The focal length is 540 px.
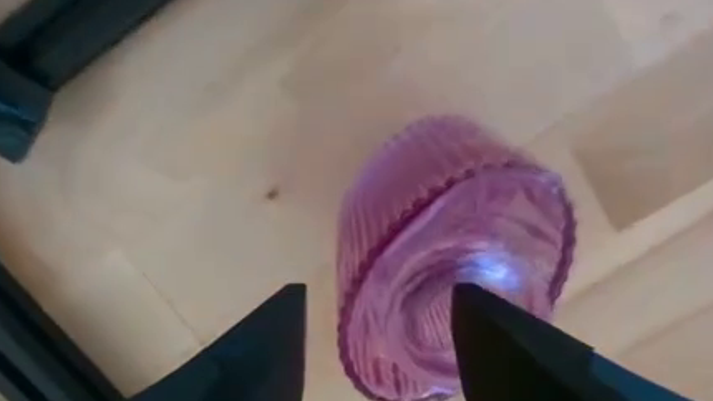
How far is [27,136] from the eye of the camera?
6.35 inches

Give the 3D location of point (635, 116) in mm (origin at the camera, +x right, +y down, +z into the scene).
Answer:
(93, -28, 184)

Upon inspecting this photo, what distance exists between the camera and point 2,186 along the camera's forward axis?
7.25 inches

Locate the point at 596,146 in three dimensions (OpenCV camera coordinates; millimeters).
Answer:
(81, -18, 187)

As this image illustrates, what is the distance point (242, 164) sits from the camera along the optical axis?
0.606ft

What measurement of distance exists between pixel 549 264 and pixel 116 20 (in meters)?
0.144

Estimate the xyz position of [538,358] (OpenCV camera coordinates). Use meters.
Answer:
(0.024, 0.021, 0.073)

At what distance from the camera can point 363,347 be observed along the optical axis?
125 mm

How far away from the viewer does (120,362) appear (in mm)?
206

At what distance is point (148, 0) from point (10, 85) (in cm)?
4.9

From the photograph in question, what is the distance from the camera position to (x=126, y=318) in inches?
7.90

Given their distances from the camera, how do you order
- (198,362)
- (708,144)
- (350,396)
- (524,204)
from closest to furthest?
(198,362), (524,204), (708,144), (350,396)

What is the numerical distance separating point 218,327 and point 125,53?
0.342 feet

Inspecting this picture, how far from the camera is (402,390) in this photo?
12.8 cm

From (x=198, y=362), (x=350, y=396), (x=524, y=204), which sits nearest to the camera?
(x=198, y=362)

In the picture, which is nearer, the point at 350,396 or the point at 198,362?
the point at 198,362

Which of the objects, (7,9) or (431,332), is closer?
(431,332)

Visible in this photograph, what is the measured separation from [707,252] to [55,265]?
23.9 cm

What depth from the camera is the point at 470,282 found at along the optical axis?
11.0 centimetres

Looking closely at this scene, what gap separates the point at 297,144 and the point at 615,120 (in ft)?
0.352

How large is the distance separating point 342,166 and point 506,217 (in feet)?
0.251

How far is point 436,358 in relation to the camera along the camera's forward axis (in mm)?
124
